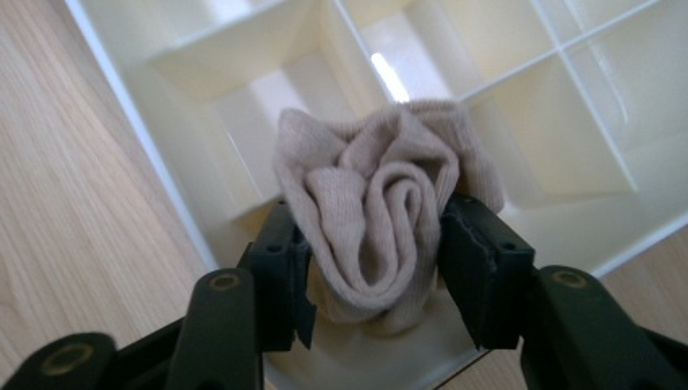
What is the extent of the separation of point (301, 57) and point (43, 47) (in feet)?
0.374

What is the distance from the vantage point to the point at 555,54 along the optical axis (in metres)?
0.123

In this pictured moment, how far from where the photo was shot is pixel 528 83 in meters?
0.141

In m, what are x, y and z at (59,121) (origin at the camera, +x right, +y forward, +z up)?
(-0.125, 0.154, 0.032)

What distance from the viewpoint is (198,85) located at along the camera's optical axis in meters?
0.141

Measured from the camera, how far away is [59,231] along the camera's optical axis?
0.496ft

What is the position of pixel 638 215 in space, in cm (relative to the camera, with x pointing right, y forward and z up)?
(8.9, 10.5, -0.6)

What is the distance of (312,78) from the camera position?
162 millimetres

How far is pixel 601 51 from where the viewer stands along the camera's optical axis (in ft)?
0.564

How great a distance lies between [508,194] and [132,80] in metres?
0.154

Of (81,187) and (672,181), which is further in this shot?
(81,187)

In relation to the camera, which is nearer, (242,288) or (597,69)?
(242,288)

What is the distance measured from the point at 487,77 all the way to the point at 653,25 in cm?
6.9

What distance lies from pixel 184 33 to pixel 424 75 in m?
0.112

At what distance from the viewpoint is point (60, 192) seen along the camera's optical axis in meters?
0.152

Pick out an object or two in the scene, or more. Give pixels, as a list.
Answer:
- rolled beige sock [382,236]

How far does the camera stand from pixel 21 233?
0.492 ft

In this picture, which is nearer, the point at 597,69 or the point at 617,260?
the point at 617,260
